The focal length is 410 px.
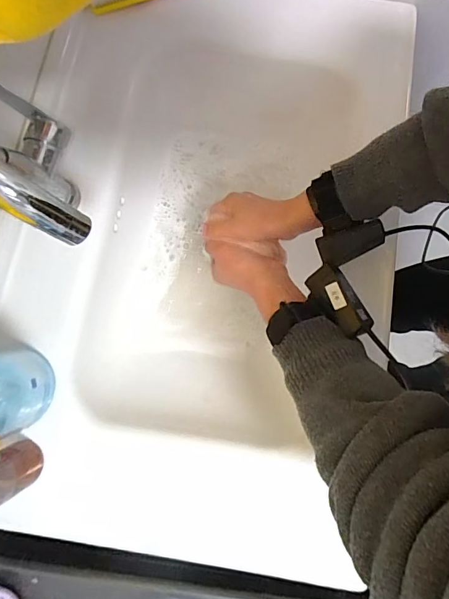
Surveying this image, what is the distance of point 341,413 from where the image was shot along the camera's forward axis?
1.027 ft

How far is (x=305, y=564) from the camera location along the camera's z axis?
48.1 centimetres

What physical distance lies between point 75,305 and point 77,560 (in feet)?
0.874

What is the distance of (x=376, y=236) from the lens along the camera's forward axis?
402 millimetres

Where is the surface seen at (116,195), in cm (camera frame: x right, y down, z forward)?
(-14.8, -15.4, 57.3)

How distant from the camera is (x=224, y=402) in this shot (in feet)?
1.781

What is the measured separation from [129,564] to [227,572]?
0.329ft

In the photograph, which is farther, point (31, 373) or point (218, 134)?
point (218, 134)

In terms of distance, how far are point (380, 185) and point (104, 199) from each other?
37.3 centimetres

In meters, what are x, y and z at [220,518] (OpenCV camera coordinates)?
(0.001, 0.228, 0.506)

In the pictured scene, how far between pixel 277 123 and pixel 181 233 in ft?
0.709

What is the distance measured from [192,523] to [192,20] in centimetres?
61.6

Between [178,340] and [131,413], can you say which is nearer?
[131,413]

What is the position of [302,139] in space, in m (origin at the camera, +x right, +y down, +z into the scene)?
(0.118, -0.247, 0.574)

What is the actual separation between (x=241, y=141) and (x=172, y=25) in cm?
18.2

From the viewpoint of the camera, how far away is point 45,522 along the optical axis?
0.500 m

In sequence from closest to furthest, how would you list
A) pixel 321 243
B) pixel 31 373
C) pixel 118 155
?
pixel 321 243
pixel 31 373
pixel 118 155

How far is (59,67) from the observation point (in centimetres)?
49.7

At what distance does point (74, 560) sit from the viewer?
1.626 feet

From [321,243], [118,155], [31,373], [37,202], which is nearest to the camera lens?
[37,202]

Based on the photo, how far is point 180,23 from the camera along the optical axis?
19.79 inches

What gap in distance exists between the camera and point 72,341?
54.5cm
